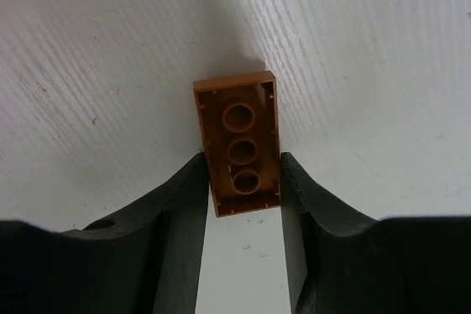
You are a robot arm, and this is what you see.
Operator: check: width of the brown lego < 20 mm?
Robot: no
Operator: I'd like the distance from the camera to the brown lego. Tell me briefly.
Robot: The range from the camera to the brown lego is 135 mm.
